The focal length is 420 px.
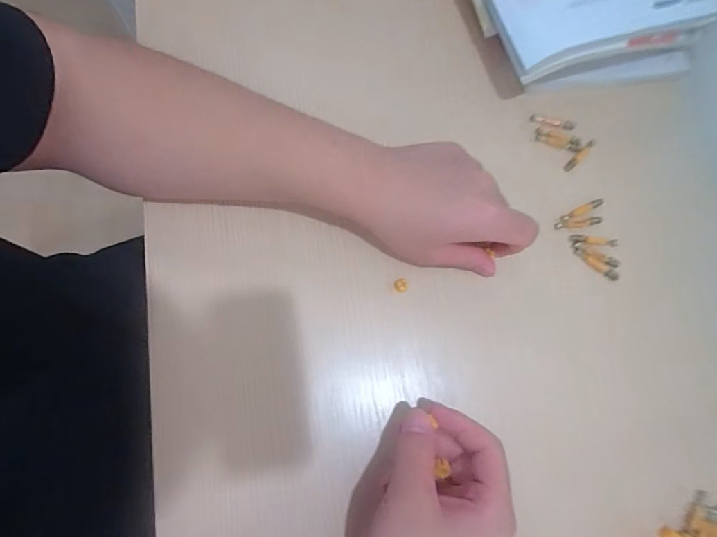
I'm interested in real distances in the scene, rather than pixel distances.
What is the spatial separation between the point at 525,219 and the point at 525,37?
156 mm

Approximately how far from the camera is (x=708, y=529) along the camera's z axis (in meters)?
0.30

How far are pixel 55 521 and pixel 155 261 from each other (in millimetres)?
230

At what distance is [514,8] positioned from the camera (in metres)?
0.34

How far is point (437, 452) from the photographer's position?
28.6cm

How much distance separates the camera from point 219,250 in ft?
1.12

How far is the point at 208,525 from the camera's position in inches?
11.71

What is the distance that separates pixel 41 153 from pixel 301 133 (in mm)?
188

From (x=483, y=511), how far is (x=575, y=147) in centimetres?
30.5

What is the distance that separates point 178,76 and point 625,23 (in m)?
0.34

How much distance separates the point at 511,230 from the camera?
11.42 inches

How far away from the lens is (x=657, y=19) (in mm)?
333

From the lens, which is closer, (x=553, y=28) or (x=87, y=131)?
(x=87, y=131)

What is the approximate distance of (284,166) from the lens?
30.4cm

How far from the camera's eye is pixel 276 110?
0.30 m

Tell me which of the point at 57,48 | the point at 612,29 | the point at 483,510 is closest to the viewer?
the point at 483,510

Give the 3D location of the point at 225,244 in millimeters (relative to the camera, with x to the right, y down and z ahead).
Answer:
(-110, -20, 344)

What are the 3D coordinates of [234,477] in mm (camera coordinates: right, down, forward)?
(-92, 156, 311)

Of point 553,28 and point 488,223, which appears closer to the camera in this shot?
point 488,223

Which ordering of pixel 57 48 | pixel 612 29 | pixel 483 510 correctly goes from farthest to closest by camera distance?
pixel 612 29 → pixel 57 48 → pixel 483 510

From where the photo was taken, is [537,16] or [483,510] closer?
[483,510]

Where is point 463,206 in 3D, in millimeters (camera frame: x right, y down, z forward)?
(72, -42, 285)

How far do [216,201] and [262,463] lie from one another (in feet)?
0.68
